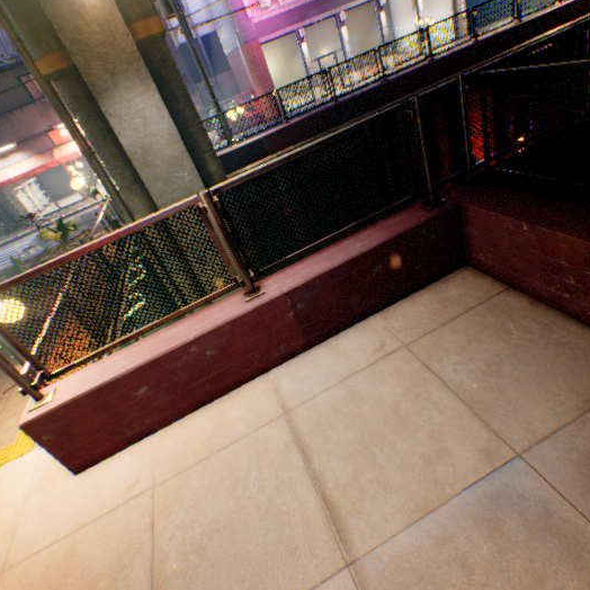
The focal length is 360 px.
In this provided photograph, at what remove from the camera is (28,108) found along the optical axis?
17997 millimetres

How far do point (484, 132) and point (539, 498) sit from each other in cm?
375

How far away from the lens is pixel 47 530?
12.4 feet

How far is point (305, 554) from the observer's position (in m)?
2.83

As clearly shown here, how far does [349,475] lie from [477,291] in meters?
2.65

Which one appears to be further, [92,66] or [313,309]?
[92,66]

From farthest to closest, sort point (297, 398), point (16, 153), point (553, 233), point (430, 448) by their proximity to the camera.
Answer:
1. point (16, 153)
2. point (297, 398)
3. point (553, 233)
4. point (430, 448)

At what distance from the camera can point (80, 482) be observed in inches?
162

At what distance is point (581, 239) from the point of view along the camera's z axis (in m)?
3.10

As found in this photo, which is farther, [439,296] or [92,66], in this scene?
[92,66]

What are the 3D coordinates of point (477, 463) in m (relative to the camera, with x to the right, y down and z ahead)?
(1.43, 1.31, 2.91)

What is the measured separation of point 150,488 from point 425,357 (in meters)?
3.11

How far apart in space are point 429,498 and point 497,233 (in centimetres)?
280

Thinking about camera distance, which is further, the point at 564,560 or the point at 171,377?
the point at 171,377

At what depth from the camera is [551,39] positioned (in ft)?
13.8

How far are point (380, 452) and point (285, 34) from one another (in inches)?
975

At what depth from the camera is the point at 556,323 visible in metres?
3.65

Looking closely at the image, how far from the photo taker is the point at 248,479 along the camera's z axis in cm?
347

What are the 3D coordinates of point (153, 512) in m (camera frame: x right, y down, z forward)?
(-1.33, 2.04, 3.53)

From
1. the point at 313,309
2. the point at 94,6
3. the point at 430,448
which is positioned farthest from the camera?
the point at 94,6

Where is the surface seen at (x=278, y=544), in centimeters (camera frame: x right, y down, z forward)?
(-13, 194, 295)

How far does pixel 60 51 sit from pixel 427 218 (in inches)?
388

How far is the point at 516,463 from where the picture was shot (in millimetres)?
2817
